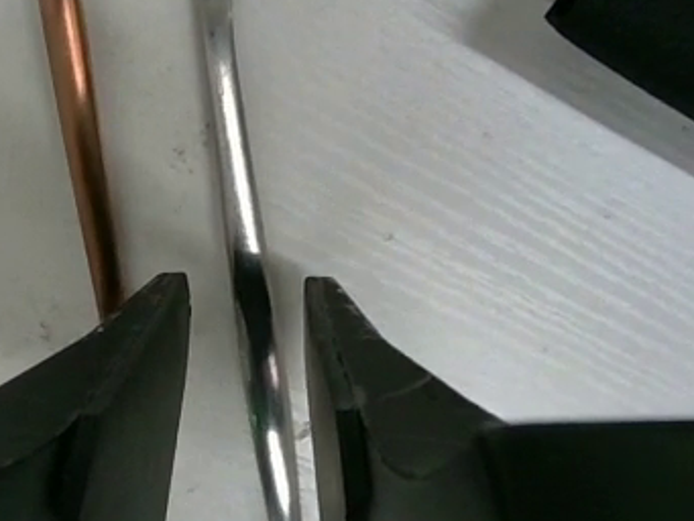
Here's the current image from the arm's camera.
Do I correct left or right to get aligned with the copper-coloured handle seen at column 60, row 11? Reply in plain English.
Going by the photo, left.
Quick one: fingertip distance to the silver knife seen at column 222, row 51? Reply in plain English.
I estimate 4.5cm.
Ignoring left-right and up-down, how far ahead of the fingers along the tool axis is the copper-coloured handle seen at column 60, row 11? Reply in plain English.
It's 3.7cm.
